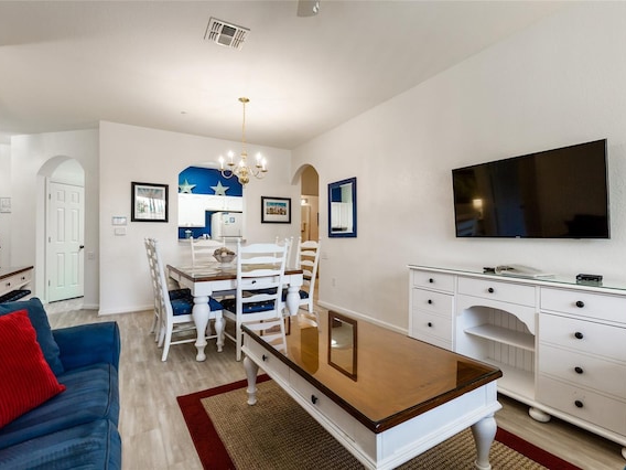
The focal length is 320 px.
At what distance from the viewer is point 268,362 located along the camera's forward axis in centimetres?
187

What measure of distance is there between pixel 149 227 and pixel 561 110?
5.07 meters

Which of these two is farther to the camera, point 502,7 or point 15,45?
point 15,45

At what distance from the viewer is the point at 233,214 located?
6.82 metres

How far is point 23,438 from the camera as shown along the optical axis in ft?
3.79

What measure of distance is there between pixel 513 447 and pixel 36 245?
6562mm

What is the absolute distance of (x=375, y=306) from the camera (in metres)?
4.03

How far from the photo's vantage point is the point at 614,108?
1.99 m

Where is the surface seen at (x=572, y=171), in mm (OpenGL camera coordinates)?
(1713, 417, -2051)

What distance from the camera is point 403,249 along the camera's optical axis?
3596mm

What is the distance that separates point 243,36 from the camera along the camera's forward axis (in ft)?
8.48

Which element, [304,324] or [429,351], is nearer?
[429,351]

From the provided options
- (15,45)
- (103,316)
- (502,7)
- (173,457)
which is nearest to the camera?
(173,457)

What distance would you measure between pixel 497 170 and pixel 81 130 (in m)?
5.78

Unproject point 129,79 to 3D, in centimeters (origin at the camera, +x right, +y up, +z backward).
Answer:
(-189, 160, -335)

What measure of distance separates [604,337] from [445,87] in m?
2.48

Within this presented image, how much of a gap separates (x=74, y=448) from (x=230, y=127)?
4407mm

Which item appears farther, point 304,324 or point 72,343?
point 304,324

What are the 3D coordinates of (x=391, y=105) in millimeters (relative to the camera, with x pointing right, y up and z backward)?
(938, 1534, -3750)

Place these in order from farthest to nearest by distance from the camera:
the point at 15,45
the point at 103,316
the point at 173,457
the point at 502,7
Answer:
the point at 103,316
the point at 15,45
the point at 502,7
the point at 173,457

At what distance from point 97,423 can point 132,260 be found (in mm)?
3977

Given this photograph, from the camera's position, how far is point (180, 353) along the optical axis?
3.10 m

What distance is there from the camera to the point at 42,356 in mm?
1454
